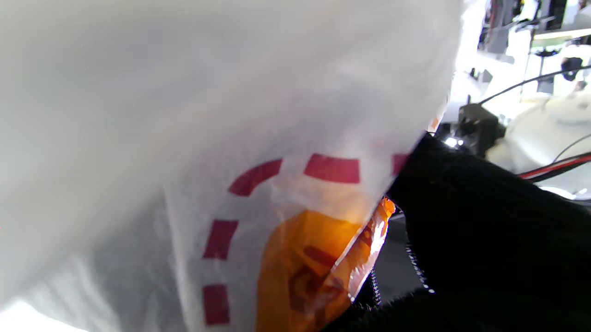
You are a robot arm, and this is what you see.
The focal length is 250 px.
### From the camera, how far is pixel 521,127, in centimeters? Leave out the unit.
26.8

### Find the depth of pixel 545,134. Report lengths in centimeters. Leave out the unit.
25.3

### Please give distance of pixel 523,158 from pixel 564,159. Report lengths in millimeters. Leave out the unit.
31

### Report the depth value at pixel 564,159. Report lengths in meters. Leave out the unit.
0.241

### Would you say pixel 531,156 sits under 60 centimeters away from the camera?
yes

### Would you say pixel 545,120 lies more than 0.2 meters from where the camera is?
yes

